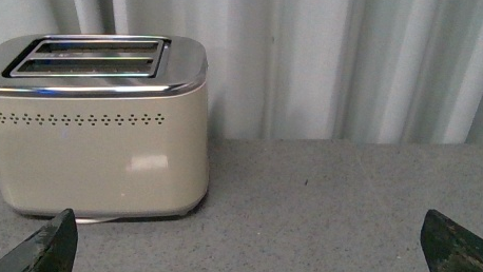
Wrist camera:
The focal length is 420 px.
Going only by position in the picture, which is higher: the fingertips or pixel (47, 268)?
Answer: the fingertips
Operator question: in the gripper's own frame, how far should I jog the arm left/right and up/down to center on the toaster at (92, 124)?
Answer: 123 mm to the left, 139 mm down
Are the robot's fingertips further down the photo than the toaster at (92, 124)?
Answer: yes
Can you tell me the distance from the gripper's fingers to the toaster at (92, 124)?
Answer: 342 mm
